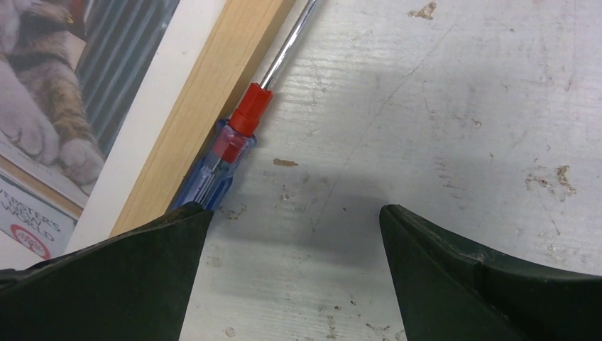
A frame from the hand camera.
### Let me know the depth of the point at (251, 257). Measure in millimetres.
170mm

### Could you estimate how far the point at (157, 293) is from the camera, in millimetres?
98mm

### Is the gap between the camera and the point at (355, 231) smaller than 370mm? Answer yes or no.
Yes

